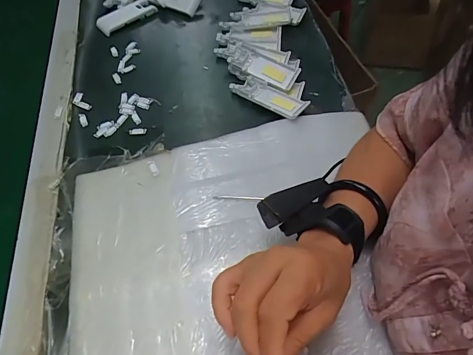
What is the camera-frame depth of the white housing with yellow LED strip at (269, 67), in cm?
53.5
